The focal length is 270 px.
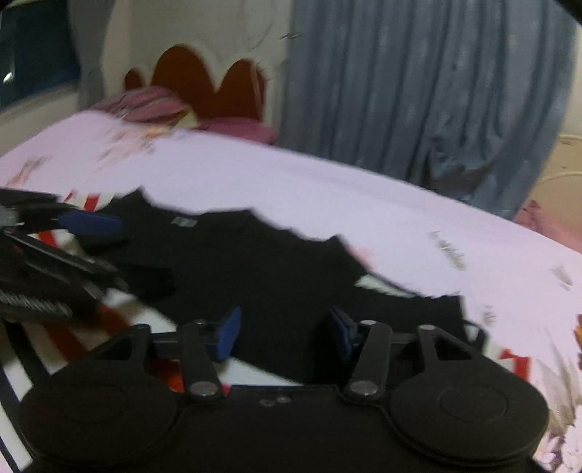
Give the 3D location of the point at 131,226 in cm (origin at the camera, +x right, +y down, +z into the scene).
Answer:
(-15.7, -2.1, 24.3)

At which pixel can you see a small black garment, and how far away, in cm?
(273,269), 21.9 cm

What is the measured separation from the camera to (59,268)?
9.9 cm

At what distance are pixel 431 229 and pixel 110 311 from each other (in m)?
0.34

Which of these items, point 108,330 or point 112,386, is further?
point 108,330

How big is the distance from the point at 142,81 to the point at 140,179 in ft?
6.71

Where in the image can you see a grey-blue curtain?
[418,95]

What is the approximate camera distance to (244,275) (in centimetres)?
21.1

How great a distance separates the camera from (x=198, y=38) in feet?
4.42

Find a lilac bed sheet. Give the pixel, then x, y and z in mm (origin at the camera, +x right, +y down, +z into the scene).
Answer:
(327,189), at (54, -74, 343)

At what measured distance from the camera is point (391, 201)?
336 mm

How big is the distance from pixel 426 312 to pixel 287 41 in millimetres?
1603

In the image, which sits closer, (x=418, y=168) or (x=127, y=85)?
(x=418, y=168)

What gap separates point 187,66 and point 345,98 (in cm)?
111.8

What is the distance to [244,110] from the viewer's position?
150.8cm

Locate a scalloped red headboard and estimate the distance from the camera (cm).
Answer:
(204,84), 150.3 cm

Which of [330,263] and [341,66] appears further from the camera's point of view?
[341,66]

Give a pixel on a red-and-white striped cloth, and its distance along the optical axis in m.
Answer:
(84, 200), 0.265 m

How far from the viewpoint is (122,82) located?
1.72 metres

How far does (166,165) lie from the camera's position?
0.37 m

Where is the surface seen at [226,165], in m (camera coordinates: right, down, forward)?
(-0.088, -0.119, 0.379)

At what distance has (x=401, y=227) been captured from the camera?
0.29 meters
